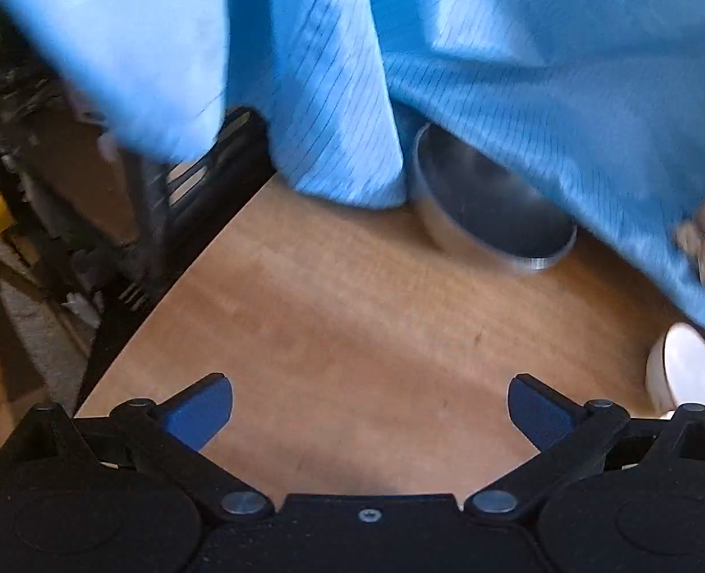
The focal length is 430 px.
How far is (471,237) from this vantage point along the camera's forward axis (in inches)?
9.45

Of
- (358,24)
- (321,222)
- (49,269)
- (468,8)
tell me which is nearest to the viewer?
(358,24)

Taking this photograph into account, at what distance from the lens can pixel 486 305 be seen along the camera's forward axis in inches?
10.75

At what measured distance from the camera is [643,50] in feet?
0.684

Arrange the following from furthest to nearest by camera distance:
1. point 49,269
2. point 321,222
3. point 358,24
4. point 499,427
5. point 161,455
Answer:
point 49,269
point 321,222
point 499,427
point 358,24
point 161,455

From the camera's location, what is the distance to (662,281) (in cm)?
25.5

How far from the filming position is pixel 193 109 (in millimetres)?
115

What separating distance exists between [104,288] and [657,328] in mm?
669

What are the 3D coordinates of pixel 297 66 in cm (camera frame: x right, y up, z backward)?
(-2.3, 8.7, -15.4)

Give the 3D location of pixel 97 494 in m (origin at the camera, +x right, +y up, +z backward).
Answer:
(-0.042, -0.034, -0.055)

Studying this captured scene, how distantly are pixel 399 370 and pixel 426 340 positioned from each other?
0.027 meters

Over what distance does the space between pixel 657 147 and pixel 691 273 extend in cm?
10.2

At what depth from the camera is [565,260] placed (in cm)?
31.3

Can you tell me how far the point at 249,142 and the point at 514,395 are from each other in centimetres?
23.1

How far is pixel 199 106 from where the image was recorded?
116 millimetres

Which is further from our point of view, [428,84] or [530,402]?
[428,84]

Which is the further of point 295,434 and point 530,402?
point 295,434

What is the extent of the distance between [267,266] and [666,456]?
0.215 metres

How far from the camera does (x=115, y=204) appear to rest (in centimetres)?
26.9

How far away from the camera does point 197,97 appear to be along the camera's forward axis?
11.3 cm

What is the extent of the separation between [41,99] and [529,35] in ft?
1.313

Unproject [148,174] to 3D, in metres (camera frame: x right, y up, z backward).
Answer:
(-0.103, 0.056, -0.194)

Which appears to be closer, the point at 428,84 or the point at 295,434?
the point at 295,434
